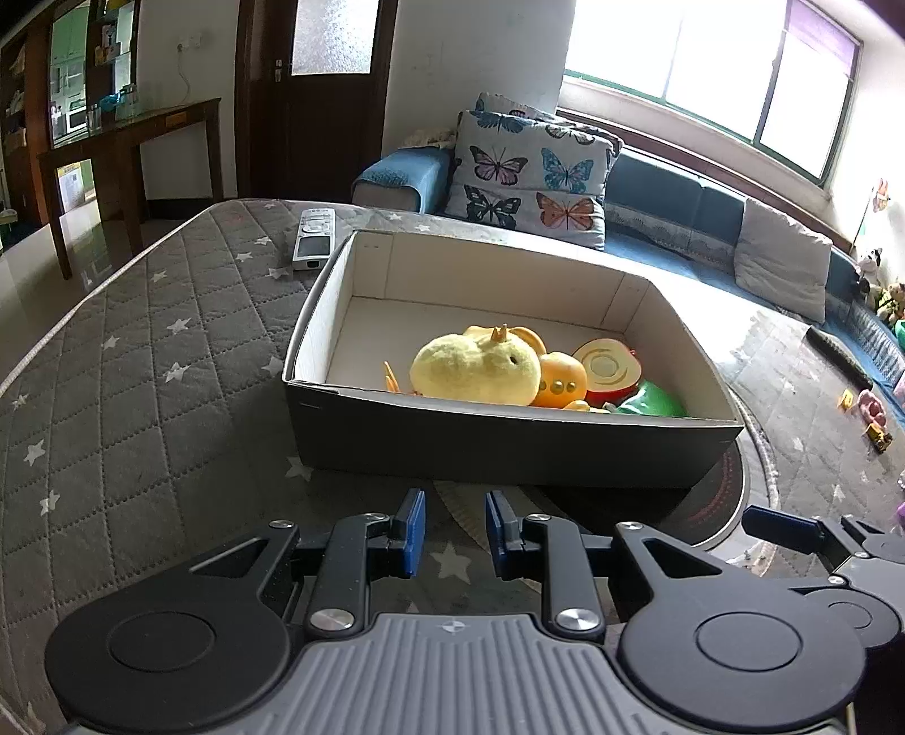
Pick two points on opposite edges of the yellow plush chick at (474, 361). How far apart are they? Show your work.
Physical span ~ 7.3 cm
Edges: (416, 357), (540, 367)
Span in pixels = sqrt((540 - 416)**2 + (367 - 357)**2) = 124 px
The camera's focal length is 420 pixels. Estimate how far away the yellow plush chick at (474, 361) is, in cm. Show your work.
Distance = focal length * physical span / span in pixels = 420 * 7.3 / 124 = 24.7 cm
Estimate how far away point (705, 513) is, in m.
0.265
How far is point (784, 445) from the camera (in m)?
0.325
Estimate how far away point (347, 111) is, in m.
1.784
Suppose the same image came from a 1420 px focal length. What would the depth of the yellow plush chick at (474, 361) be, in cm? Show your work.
Distance = focal length * physical span / span in pixels = 1420 * 7.3 / 124 = 83.6 cm
